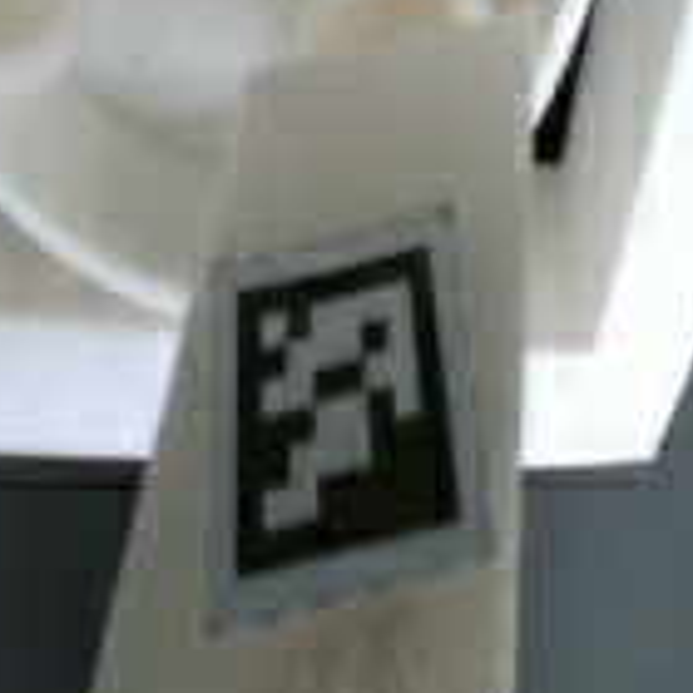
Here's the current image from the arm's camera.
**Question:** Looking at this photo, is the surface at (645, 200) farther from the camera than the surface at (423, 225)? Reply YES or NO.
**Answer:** YES

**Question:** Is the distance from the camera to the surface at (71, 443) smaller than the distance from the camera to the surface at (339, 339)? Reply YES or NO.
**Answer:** NO

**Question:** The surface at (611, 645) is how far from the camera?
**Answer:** 23.6 centimetres

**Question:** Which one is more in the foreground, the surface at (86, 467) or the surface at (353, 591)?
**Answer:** the surface at (353, 591)

